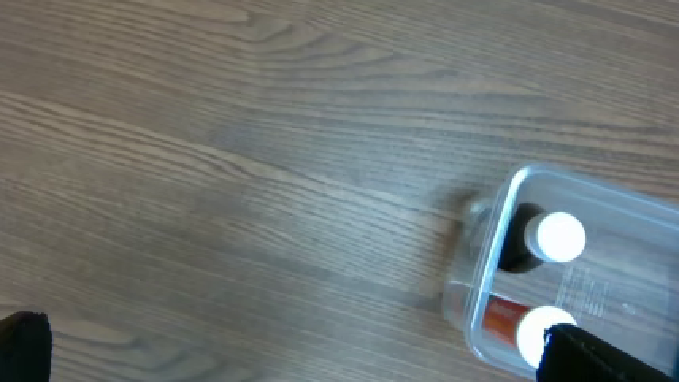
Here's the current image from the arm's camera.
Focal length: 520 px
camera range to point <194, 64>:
42.3 centimeters
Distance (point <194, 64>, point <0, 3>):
17.6 centimeters
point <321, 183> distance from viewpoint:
42.7 centimeters
